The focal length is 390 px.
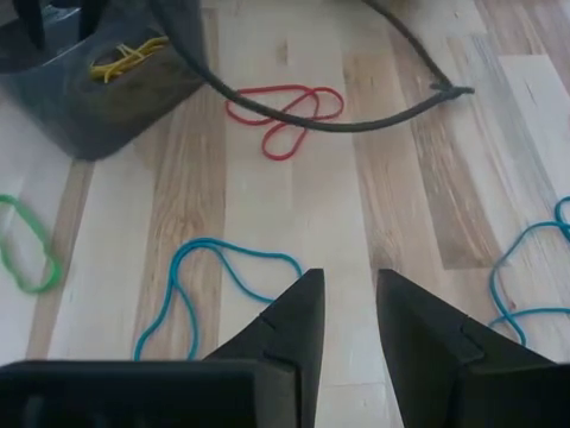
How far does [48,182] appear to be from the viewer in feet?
0.875

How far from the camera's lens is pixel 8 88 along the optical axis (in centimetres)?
21.0

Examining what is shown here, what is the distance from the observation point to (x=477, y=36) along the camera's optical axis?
320 millimetres

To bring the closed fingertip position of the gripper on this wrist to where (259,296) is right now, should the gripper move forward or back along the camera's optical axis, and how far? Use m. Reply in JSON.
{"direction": "forward", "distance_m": 0.113}

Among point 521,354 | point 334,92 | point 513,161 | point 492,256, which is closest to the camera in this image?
point 521,354

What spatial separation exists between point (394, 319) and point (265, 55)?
0.923ft

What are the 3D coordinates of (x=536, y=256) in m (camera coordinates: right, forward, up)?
(0.154, 0.222, -0.026)

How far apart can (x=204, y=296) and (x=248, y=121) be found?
0.131m

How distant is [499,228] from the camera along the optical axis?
0.232 m

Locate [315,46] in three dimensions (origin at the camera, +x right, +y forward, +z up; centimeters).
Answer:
(2.6, 32.0, 14.0)

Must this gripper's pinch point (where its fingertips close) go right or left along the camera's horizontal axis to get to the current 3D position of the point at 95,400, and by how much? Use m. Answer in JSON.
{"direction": "left", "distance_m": 0.037}

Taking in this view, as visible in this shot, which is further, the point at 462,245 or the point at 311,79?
the point at 311,79

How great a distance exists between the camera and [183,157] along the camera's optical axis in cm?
27.1

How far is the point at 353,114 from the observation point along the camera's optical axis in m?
0.283

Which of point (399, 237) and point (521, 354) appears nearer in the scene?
point (521, 354)

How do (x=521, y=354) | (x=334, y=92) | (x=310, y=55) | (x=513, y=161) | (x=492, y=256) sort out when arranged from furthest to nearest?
1. (x=310, y=55)
2. (x=334, y=92)
3. (x=513, y=161)
4. (x=492, y=256)
5. (x=521, y=354)

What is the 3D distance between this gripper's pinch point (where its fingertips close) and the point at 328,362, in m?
0.111

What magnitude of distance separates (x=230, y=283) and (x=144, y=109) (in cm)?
13.3

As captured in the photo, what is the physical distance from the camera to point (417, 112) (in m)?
0.280

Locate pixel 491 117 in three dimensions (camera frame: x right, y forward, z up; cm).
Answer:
(15.4, 27.6, 7.3)

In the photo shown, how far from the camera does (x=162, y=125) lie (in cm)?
28.6

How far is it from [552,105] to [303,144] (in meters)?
0.196

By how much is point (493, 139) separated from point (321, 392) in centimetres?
20.9

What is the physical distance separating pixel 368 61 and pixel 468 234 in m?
0.165

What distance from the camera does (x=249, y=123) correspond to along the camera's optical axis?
0.284 meters

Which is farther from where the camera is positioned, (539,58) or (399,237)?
(539,58)

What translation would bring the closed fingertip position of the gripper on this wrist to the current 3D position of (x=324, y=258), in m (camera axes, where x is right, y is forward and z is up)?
(0.005, 0.122, -0.008)
